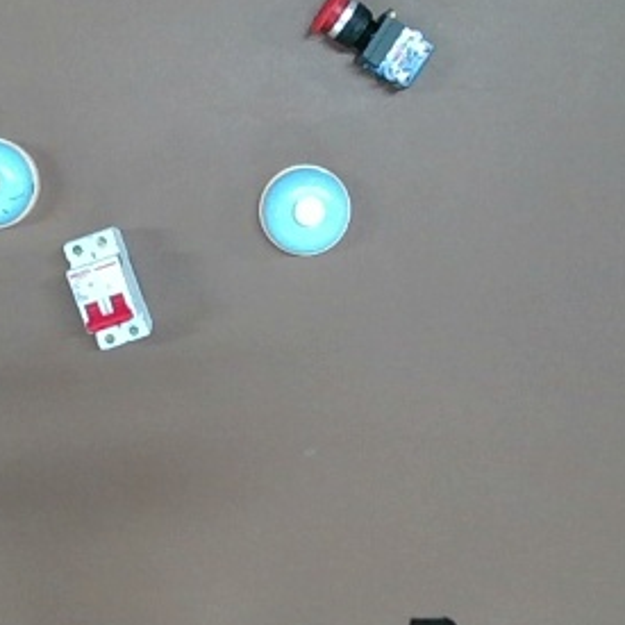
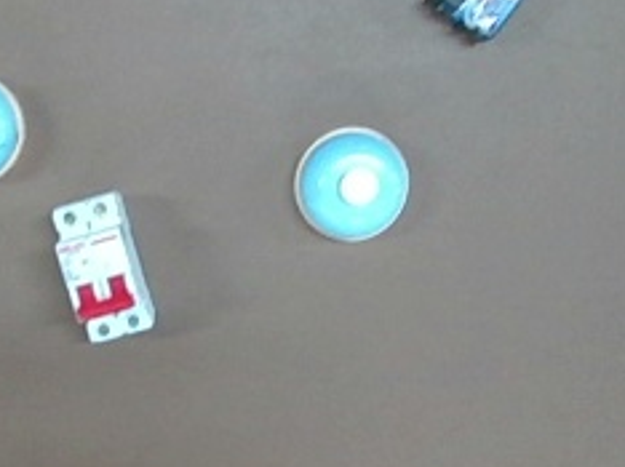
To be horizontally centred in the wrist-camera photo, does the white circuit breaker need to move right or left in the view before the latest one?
Right.

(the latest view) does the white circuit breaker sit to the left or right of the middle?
Left.

